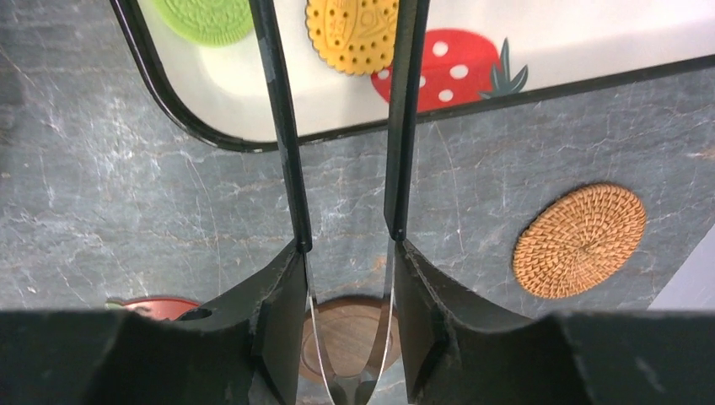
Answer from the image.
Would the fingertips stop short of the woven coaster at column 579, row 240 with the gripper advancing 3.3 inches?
No.
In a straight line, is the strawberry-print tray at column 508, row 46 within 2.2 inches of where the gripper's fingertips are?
No.
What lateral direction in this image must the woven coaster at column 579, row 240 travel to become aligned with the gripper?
left
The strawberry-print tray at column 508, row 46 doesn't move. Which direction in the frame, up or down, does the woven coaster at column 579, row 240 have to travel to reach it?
up
